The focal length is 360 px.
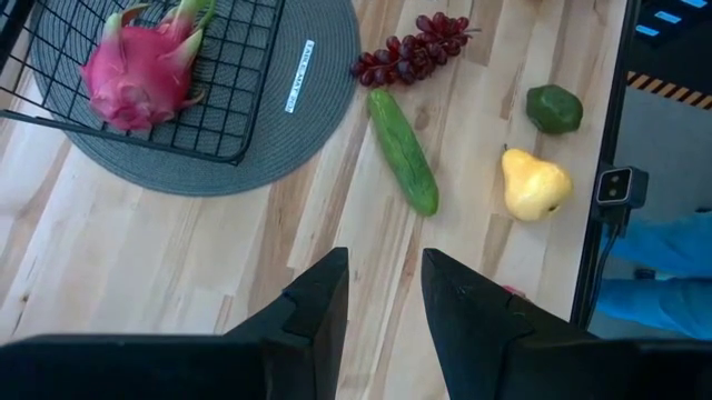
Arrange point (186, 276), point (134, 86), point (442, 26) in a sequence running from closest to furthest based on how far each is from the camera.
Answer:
point (134, 86) → point (186, 276) → point (442, 26)

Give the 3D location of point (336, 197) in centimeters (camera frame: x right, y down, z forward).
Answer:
(-2.6, -0.7, 42.7)

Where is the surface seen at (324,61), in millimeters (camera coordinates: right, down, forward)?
(-42, -175, 443)

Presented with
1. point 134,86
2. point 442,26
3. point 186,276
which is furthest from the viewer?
point 442,26

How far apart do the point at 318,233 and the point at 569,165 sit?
1.115ft

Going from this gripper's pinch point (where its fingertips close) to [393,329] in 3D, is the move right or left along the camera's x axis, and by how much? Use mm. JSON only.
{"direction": "right", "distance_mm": 30}

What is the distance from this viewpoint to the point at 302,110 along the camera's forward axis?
432mm

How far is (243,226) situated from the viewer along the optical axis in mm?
409

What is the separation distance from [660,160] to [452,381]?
72.38 inches

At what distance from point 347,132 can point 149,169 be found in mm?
229

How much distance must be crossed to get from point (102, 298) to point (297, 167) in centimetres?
25.1

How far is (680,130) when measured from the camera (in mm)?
1481

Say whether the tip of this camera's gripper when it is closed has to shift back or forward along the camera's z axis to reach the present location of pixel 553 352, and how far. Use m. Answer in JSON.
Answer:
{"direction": "back", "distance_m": 0.061}

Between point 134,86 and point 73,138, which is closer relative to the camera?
point 134,86

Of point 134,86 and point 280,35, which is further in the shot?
point 280,35

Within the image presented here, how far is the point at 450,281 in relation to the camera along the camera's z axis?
0.270ft

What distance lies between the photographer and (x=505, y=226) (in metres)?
0.452

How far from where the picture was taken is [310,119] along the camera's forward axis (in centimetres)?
43.3

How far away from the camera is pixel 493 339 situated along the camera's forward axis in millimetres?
64

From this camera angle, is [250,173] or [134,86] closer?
[134,86]

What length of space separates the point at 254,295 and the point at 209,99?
232 mm

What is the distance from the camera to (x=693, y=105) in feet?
4.940

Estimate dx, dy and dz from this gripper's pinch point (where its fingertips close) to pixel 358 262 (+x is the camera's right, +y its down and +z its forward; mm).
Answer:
(-10, 50, 313)

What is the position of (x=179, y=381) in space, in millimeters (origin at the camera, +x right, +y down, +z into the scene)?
(-17, 17, 35)

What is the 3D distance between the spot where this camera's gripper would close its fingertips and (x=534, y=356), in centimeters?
5.9

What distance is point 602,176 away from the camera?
0.463 metres

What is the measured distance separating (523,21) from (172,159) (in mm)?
487
